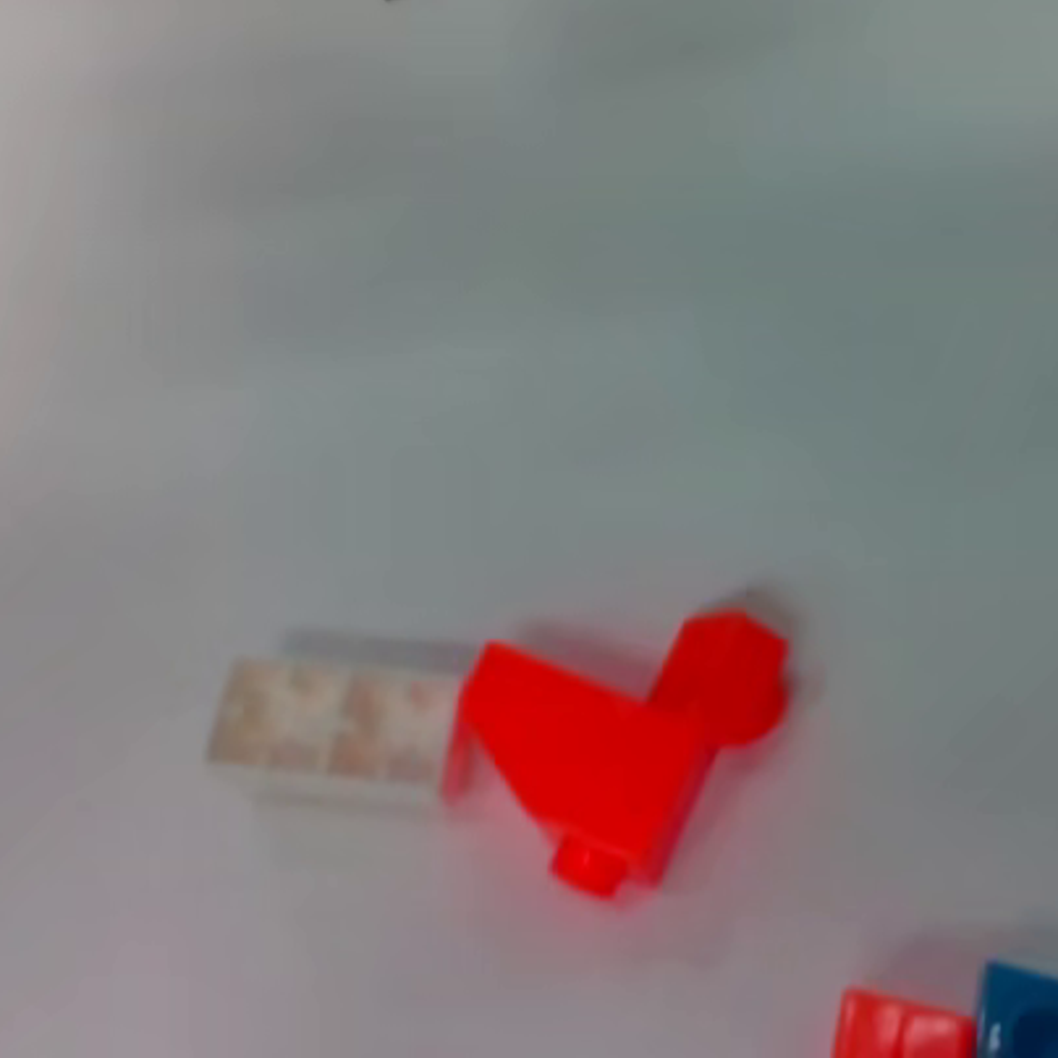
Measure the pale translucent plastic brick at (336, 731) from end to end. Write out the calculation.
True size: about 3.2 cm
Opposite edges: (215, 721), (455, 741)
Size in the image = sqrt((455 - 215)^2 + (741 - 721)^2) = 241 px
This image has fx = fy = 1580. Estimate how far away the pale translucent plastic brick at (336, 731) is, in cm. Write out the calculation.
Depth = focal length * true size / size in the image = 1580 * 3.2 / 241 = 21.0 cm
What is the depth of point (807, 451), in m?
0.23
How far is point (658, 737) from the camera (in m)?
0.20
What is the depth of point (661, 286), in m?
0.24
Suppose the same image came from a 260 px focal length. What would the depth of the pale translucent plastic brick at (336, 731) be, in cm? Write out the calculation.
Depth = focal length * true size / size in the image = 260 * 3.2 / 241 = 3.5 cm
